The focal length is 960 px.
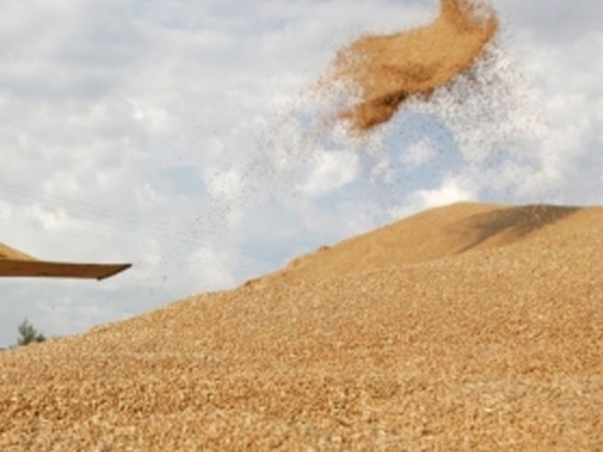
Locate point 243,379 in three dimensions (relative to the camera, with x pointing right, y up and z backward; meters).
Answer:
(-0.18, -0.48, -2.97)

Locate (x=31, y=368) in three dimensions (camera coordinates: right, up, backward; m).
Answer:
(-0.98, -0.52, -3.39)

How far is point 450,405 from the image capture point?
2.79 metres

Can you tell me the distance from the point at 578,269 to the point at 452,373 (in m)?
2.04

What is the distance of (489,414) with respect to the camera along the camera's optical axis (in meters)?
2.69

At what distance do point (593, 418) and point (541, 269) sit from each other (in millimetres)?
2837

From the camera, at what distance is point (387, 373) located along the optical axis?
347cm

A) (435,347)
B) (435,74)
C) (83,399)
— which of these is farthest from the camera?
(435,74)

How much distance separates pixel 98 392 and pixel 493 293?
2854 mm

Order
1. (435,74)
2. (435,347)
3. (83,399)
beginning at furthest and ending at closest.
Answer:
(435,74) → (435,347) → (83,399)

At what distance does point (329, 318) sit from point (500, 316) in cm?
80

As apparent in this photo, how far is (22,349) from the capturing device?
14.5ft

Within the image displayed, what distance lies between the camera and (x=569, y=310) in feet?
15.0

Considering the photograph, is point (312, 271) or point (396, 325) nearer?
point (396, 325)

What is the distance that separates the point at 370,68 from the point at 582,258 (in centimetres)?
263

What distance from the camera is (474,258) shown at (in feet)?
19.5

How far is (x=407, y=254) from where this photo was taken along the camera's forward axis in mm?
8362

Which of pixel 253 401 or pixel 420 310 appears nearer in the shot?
pixel 253 401

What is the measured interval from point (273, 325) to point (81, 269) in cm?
150

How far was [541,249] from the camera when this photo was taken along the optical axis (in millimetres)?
6040

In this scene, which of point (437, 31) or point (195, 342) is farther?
point (437, 31)

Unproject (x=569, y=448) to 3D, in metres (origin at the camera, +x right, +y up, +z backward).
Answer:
(0.66, -0.55, -2.42)

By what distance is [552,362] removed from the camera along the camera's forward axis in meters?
3.68
